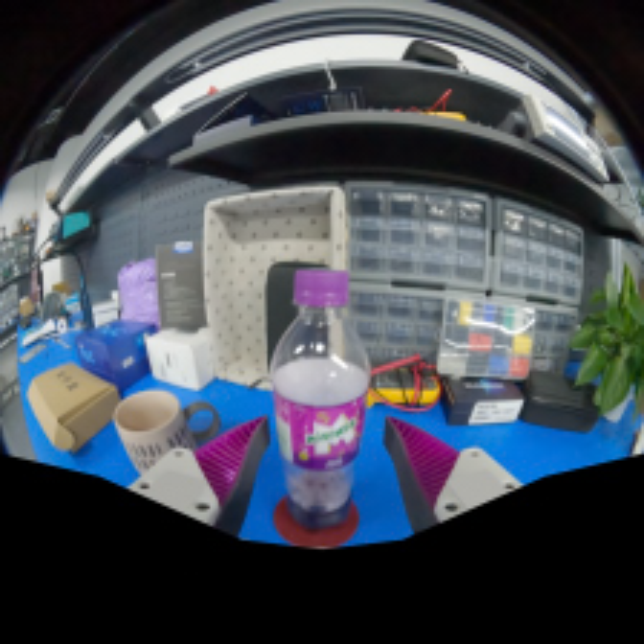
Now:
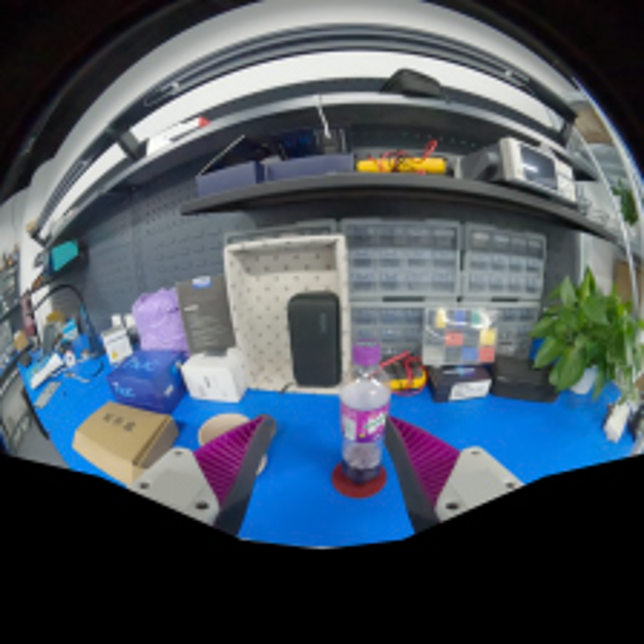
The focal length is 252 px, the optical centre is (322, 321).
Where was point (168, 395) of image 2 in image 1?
[125, 367]
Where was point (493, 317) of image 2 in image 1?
[528, 318]
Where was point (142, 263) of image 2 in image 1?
[144, 238]
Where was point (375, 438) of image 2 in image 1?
[330, 465]
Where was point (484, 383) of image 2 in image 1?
[514, 404]
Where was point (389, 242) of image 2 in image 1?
[403, 212]
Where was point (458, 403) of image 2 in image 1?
[480, 428]
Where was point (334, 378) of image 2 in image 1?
hidden
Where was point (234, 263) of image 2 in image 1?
[215, 222]
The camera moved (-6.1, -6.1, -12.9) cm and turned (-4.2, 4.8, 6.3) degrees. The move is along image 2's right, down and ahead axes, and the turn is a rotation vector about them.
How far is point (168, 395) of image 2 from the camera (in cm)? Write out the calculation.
Match in image 1: (125, 367)
Lens distortion: too large to triangulate
Depth ≈ 49.4 cm
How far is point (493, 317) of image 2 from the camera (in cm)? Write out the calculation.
Match in image 1: (528, 318)
Lens distortion: too large to triangulate
Depth ≈ 49.4 cm
